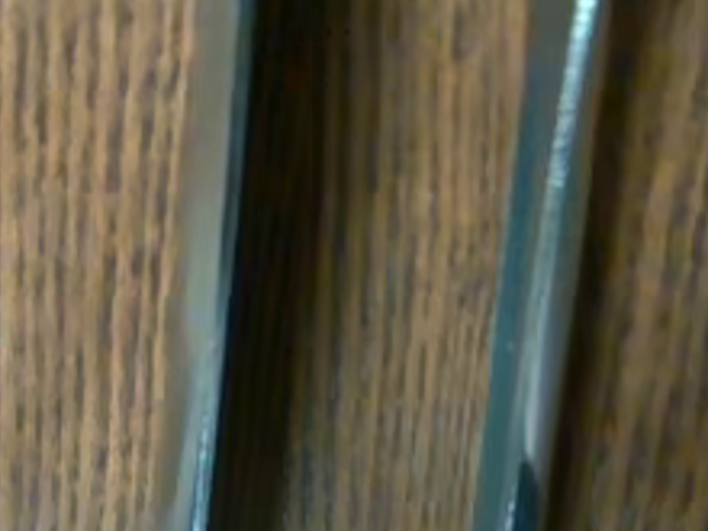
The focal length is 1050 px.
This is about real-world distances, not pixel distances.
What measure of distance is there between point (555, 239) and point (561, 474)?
22mm

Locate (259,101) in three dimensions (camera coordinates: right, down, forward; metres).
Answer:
(-0.008, -0.013, 0.083)

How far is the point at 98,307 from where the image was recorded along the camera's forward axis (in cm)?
8.8

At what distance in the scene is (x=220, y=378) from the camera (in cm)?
9.1

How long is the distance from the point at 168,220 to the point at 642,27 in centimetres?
3.9

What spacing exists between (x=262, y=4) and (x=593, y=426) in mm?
46

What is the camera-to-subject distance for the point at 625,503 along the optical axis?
0.322 ft

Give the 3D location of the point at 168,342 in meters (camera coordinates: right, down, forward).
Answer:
(-0.016, 0.007, 0.089)

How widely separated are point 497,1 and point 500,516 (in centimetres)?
4.6

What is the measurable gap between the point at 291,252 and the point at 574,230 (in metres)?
0.02

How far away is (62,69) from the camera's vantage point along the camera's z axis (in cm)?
8.0

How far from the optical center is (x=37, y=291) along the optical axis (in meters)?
0.09

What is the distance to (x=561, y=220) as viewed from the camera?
8.8cm

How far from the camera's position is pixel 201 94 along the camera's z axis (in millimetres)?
82

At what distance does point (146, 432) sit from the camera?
0.09 meters

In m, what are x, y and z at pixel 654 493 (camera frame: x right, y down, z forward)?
(0.026, 0.020, 0.098)

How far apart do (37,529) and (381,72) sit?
52 millimetres

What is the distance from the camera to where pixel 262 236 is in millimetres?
87
